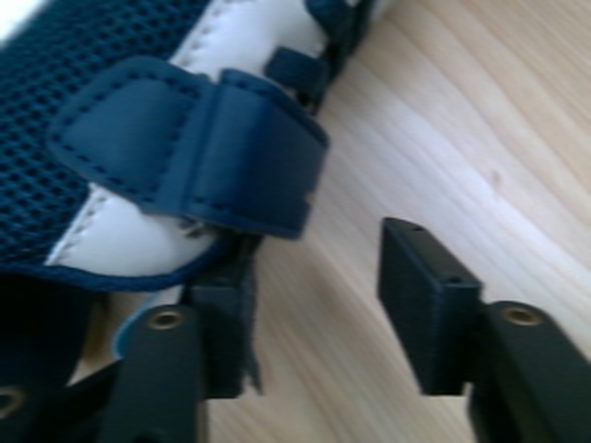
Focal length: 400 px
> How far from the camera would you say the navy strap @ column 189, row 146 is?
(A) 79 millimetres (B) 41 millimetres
A
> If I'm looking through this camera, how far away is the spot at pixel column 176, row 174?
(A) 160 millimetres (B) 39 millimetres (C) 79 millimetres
C
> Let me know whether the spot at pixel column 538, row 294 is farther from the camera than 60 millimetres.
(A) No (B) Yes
B
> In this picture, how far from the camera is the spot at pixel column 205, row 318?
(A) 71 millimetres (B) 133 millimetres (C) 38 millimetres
A
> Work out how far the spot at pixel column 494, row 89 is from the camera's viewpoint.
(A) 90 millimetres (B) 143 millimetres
B
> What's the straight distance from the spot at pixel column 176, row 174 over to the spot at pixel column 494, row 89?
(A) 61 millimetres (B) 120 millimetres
B
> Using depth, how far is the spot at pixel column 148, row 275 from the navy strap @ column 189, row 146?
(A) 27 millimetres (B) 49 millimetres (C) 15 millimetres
A
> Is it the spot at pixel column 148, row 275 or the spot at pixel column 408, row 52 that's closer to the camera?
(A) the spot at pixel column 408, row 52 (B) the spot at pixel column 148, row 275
B
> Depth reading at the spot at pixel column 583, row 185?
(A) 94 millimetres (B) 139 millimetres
B
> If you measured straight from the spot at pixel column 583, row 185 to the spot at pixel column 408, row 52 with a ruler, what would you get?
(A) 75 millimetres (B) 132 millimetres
A
